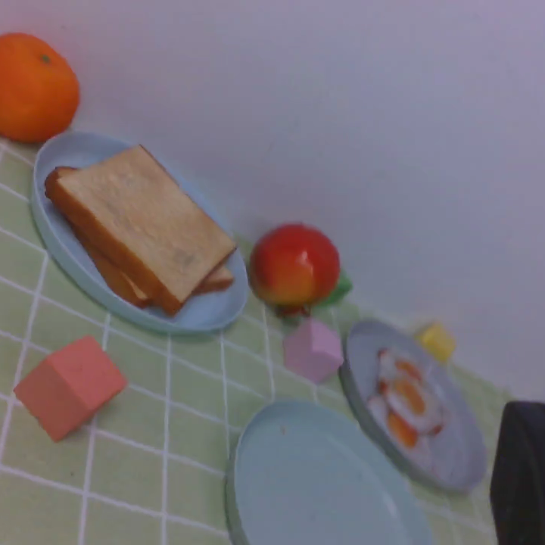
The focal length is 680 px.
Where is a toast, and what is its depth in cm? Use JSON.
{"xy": [123, 203], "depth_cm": 47.7}
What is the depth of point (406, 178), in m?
0.620
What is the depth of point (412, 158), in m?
0.607
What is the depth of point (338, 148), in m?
0.595
